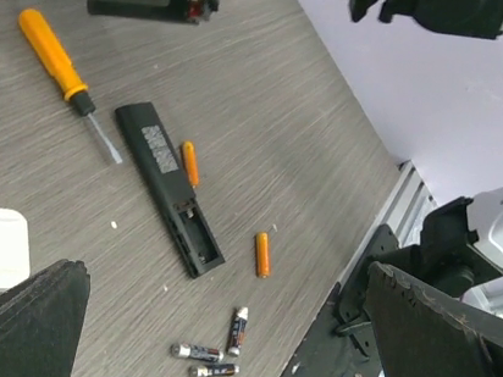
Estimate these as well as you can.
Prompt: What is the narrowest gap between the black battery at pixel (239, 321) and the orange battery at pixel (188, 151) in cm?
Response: 11.1

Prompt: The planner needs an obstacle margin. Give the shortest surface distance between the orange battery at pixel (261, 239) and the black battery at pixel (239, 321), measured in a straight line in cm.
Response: 4.3

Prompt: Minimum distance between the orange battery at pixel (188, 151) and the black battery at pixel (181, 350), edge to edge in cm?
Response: 13.4

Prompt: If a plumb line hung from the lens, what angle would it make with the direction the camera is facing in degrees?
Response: 53

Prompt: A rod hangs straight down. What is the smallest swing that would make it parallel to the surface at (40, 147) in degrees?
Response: 90

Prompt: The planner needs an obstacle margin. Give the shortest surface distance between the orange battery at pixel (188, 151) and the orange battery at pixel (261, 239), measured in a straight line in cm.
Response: 7.9

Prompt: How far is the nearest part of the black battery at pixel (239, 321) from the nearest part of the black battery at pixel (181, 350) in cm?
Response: 1.4

